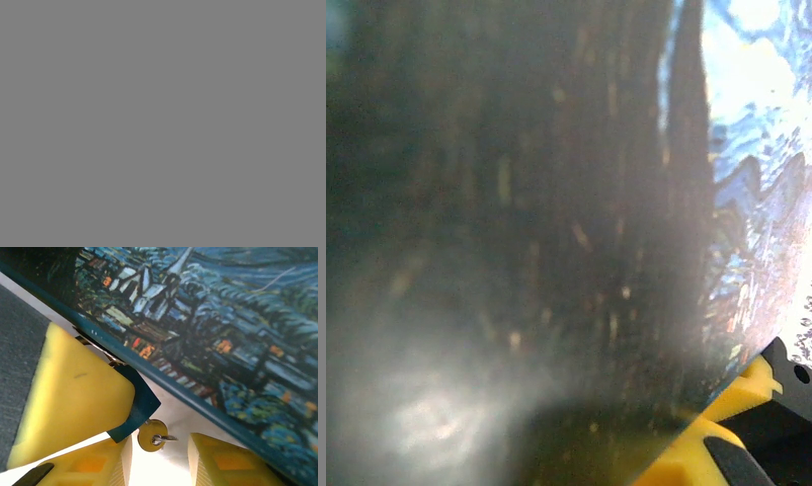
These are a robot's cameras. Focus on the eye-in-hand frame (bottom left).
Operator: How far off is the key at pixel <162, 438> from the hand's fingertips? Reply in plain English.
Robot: From the end effector fingertips to the key at pixel <162, 438> it is 0.004 m.
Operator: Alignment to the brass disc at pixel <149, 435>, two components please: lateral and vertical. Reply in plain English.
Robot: The in-plane displacement between the gripper axis and the brass disc at pixel <149, 435> amounts to 0.005 m left and 0.004 m up.
